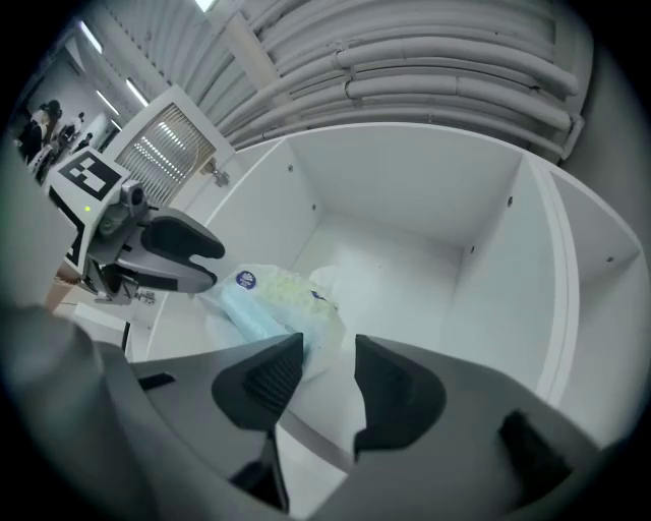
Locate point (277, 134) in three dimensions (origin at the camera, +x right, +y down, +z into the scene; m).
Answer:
(-0.400, -0.994, 0.979)

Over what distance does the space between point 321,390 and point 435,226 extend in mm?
415

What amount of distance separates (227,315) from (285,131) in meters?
1.307

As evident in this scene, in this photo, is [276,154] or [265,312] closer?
[265,312]

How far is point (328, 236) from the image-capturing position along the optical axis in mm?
424

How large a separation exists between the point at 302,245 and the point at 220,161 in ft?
1.260

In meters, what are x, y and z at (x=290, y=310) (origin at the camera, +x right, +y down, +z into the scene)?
(-0.034, 0.046, 0.135)

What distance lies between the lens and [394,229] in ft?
1.182

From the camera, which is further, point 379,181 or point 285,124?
point 285,124

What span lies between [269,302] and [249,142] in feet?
5.541

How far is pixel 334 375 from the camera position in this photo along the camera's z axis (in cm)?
26.8

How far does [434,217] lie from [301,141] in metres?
0.301

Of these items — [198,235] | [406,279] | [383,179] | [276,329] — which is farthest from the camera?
[406,279]

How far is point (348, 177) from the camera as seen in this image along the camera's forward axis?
0.962 feet

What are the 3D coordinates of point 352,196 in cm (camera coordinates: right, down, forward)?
(5.8, -15.0, 34.3)

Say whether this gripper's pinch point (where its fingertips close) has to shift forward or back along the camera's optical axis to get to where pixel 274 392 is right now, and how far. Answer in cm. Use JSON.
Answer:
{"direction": "back", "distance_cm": 3.1}

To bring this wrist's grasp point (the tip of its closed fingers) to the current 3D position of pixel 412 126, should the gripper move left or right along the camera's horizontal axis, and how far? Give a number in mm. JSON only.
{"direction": "right", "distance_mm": 118}

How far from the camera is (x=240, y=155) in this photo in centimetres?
38.4

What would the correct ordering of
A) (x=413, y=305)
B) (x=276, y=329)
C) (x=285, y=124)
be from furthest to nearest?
1. (x=285, y=124)
2. (x=413, y=305)
3. (x=276, y=329)

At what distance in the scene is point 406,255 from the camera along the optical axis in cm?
32.5

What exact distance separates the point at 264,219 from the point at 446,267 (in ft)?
1.311

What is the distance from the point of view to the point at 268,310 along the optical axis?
0.452ft

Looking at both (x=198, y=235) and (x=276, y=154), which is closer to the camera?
(x=198, y=235)

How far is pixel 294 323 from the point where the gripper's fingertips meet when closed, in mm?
35

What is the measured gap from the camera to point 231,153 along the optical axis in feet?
1.277

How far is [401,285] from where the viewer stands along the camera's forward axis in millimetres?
305

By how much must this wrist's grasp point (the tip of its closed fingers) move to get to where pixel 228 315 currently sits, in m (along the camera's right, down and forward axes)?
(-0.098, 0.005, 0.034)
